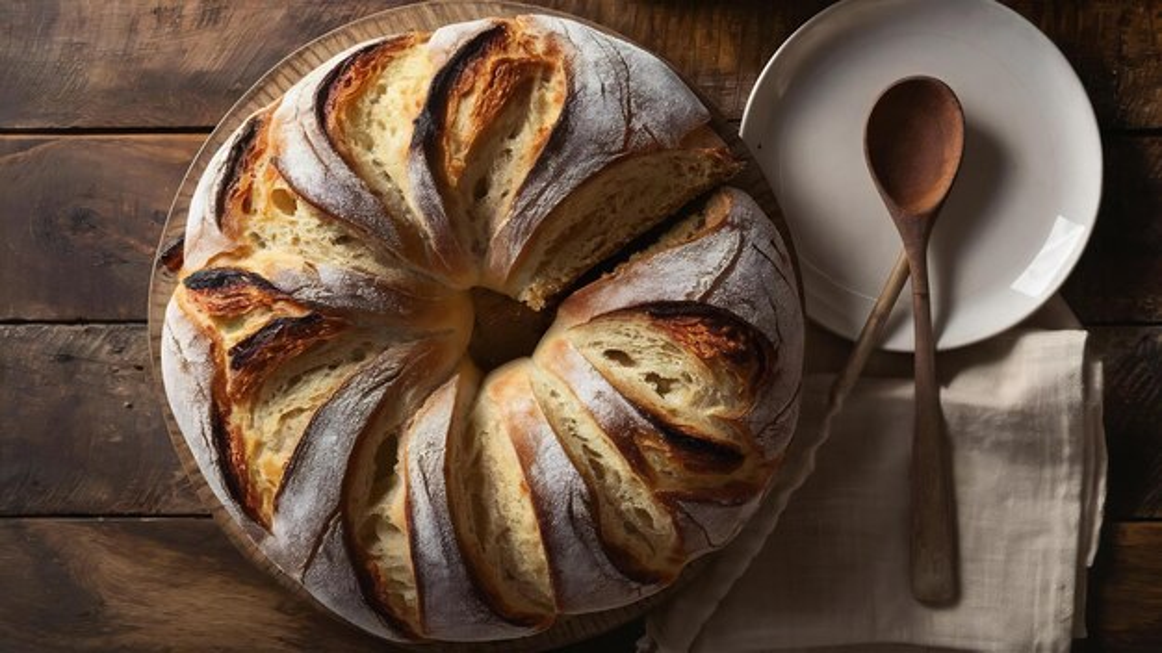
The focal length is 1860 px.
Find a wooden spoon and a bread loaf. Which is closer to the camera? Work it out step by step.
Wooden spoon: pixel (914, 208), depth ≈ 97.5 cm
Bread loaf: pixel (401, 323), depth ≈ 88.2 cm
Compare the depths: 88.2 < 97.5
Closer: bread loaf
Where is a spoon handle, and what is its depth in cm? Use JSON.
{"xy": [930, 459], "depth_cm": 97.6}
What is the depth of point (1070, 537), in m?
0.99
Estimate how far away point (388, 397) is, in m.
0.88
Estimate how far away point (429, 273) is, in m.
0.89
